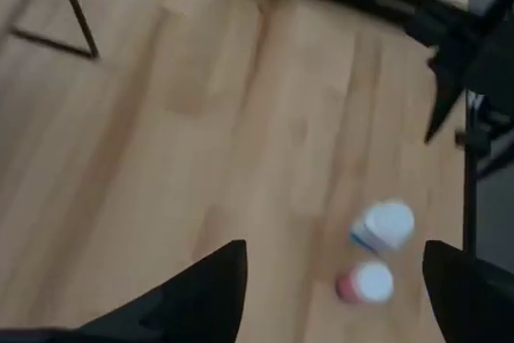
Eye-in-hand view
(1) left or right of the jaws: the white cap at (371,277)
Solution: The white cap at (371,277)? right.
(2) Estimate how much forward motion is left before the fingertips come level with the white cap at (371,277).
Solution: Estimated 9.2in.
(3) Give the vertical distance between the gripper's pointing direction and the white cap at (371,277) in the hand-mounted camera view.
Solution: 6.1in down in the wrist view.
